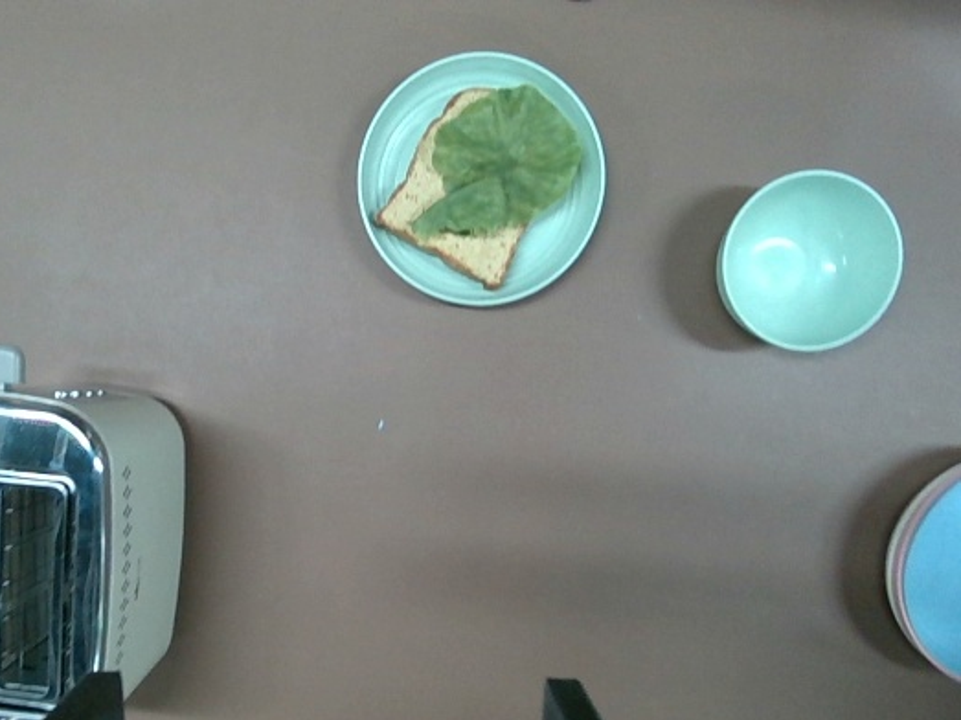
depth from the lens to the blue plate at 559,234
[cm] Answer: ~58.6 centimetres.
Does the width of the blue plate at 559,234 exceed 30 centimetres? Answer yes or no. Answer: No.
